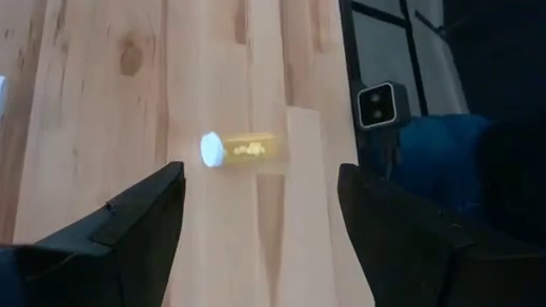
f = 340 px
fingertips to the yellow bottle located at [241, 149] (mm) = 195
